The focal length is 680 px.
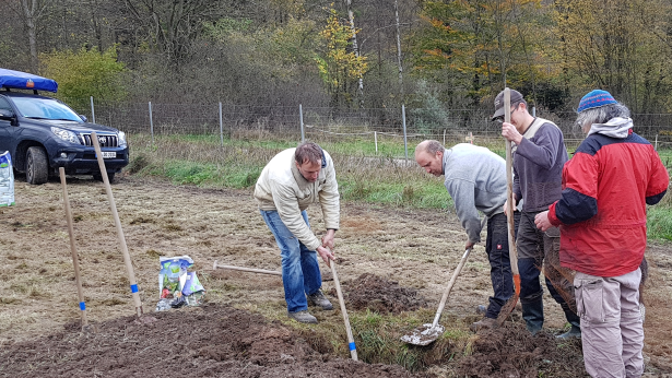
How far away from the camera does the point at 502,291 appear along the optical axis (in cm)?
535

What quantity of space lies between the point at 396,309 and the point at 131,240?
15.0 feet

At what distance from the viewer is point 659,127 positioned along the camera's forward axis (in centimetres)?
1824

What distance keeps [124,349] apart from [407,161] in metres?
9.70

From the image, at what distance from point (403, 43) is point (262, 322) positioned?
28317 millimetres

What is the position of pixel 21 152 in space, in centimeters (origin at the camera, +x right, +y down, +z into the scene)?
(-617, -71, 1426)

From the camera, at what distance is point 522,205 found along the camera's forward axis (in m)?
4.92

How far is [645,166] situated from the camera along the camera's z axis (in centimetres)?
389

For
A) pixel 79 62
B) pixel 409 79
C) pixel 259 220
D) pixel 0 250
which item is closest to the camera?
pixel 0 250

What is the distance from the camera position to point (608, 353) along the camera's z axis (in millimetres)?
3910

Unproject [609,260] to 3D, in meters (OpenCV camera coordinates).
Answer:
(1.60, 0.42, 3.81)

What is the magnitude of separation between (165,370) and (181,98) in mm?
18979

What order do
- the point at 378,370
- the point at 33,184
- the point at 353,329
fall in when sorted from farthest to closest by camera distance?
the point at 33,184 > the point at 353,329 > the point at 378,370

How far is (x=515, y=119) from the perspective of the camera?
4.86m

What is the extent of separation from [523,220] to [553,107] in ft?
87.3

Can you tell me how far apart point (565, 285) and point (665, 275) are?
9.63ft

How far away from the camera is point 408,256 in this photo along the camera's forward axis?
8.09 metres

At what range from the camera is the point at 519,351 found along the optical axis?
4.71 metres

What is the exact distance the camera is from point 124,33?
94.2ft

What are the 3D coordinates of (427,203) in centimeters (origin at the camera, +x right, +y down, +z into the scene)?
(156, 25, 1135)

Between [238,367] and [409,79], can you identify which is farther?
[409,79]

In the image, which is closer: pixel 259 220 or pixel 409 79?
pixel 259 220
